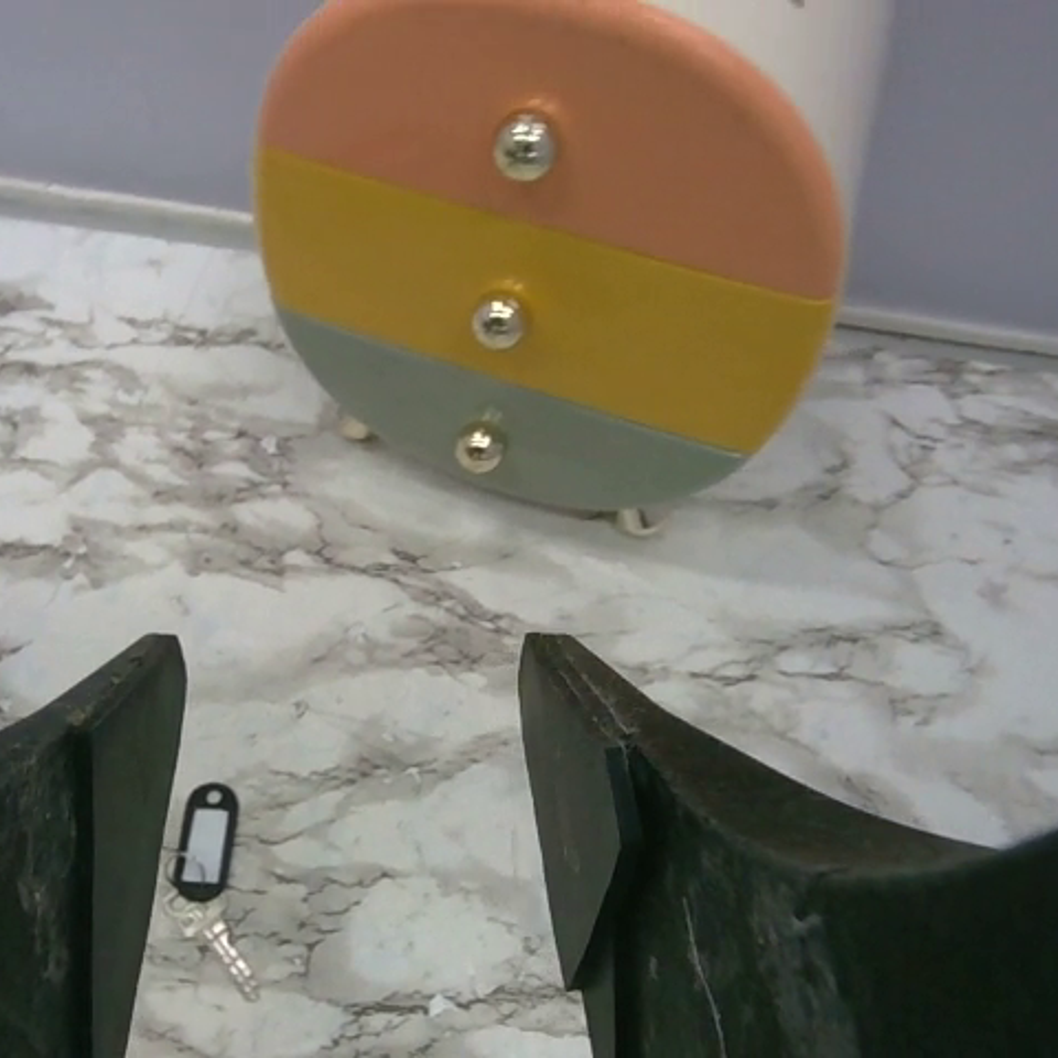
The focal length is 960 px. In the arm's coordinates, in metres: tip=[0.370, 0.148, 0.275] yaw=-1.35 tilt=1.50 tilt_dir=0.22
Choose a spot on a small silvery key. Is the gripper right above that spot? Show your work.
Small silvery key: at (217, 937)
Where the gripper would land: (374, 985)
Error right in the image ≈ -0.061 m
Error up in the image ≈ 0.018 m
Image right, in the arm's axes = (cos(yaw), sin(yaw)) = (cos(-1.35), sin(-1.35)) = (0.219, -0.976)
Image up, in the arm's axes = (-sin(yaw), cos(yaw)) = (0.976, 0.219)
Move = error right × image right + error up × image up = -0.061 × (0.219, -0.976) + 0.018 × (0.976, 0.219) = (0.004, 0.063) m
Goal = tip + move = (0.370, 0.148) + (0.004, 0.063) = (0.374, 0.211) m
Distance to move = √(0.004² + 0.063²) = 0.063 m
Lined up (within 0.02 m)? 0.063 ≥ 0.02, so no
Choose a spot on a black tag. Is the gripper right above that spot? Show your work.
Black tag: at (208, 838)
Where the gripper would land: (374, 985)
Error right in the image ≈ -0.068 m
Error up in the image ≈ 0.055 m
Image right, in the arm's axes = (cos(yaw), sin(yaw)) = (cos(-1.35), sin(-1.35)) = (0.219, -0.976)
Image up, in the arm's axes = (-sin(yaw), cos(yaw)) = (0.976, 0.219)
Move = error right × image right + error up × image up = -0.068 × (0.219, -0.976) + 0.055 × (0.976, 0.219) = (0.039, 0.078) m
Goal = tip + move = (0.370, 0.148) + (0.039, 0.078) = (0.409, 0.226) m
Distance to move = √(0.039² + 0.078²) = 0.087 m
Lined up (within 0.02 m)? 0.087 ≥ 0.02, so no
